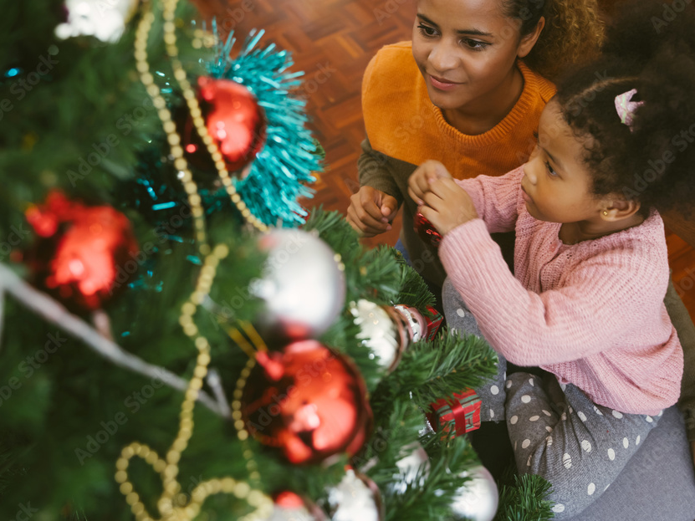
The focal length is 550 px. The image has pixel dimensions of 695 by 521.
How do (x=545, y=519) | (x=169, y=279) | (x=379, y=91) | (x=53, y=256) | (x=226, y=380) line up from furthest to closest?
(x=379, y=91), (x=545, y=519), (x=226, y=380), (x=169, y=279), (x=53, y=256)

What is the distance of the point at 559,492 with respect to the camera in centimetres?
78

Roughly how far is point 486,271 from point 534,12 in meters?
0.48

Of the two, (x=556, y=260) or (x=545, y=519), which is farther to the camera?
(x=556, y=260)

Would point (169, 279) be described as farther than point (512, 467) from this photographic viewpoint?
No

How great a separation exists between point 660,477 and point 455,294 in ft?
1.33

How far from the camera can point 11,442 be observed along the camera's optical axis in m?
0.44

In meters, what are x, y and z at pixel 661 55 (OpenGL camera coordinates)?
(0.40, 0.26, -0.70)

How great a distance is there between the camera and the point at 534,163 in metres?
0.79

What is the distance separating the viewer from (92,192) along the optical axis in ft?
1.03

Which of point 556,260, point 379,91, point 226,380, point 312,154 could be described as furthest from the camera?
point 379,91

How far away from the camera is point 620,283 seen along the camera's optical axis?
2.34 feet

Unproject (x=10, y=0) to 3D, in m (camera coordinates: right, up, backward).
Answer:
(-0.17, 0.13, -0.27)

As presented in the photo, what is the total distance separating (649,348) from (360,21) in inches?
70.4

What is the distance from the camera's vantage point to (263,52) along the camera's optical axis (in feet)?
1.51

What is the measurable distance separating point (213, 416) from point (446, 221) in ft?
1.66

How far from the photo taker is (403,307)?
26.3 inches

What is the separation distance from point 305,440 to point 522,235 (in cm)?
68

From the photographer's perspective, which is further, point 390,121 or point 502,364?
point 390,121

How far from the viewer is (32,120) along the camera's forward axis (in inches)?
11.2

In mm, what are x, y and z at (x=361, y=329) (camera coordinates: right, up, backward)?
(12, -58, -459)

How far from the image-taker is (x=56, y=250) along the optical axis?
0.28 metres

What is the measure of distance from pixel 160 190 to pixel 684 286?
5.46 feet
